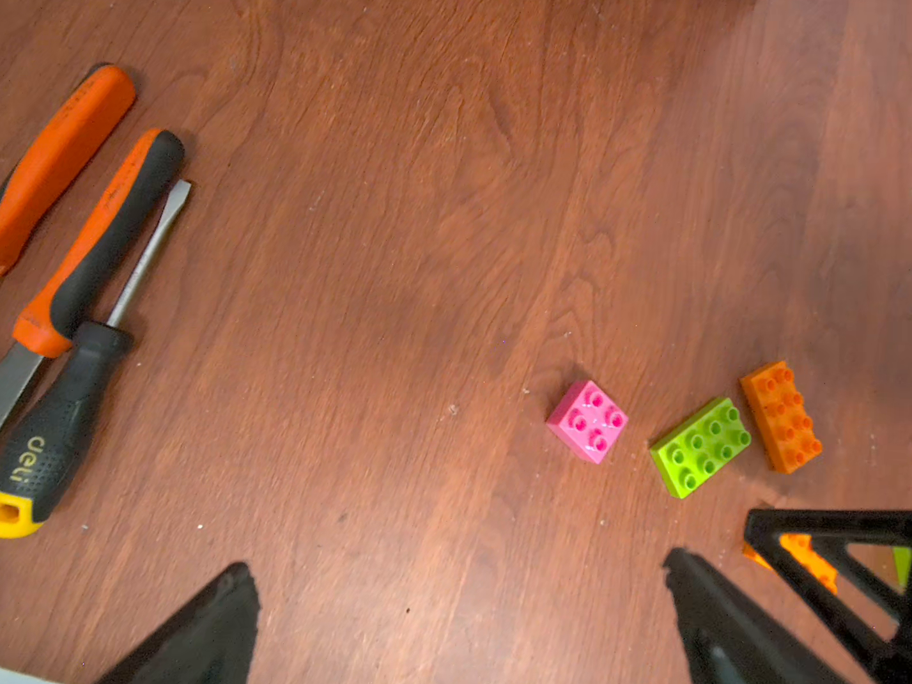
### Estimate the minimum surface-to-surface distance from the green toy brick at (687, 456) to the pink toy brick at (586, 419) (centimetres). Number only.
3.3

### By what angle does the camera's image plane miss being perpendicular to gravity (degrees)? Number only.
15

